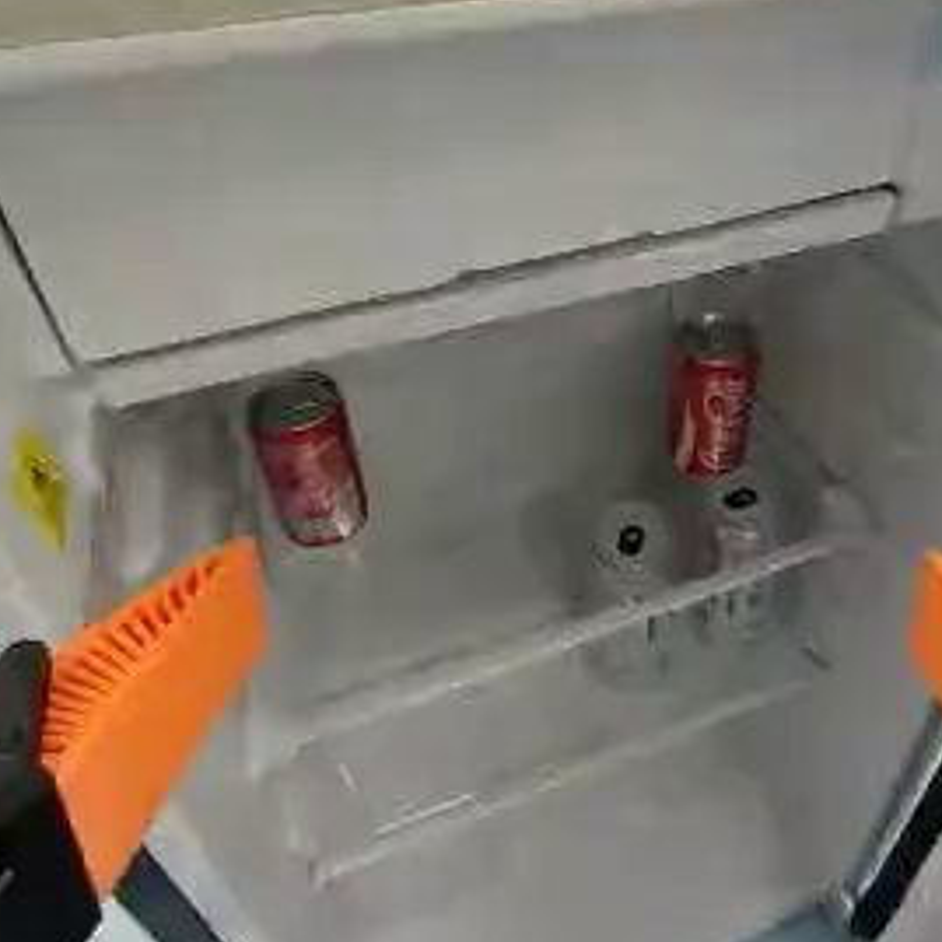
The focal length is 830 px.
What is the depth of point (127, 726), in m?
0.128
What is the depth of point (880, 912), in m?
0.673
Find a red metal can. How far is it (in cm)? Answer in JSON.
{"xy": [299, 421], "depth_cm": 47.9}
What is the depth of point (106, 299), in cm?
26.0
